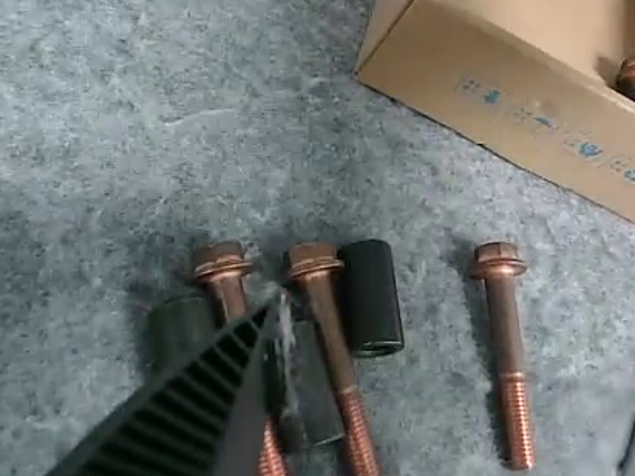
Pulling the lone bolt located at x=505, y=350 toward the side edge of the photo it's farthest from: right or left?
Left
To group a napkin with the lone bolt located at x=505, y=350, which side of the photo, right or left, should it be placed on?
Right
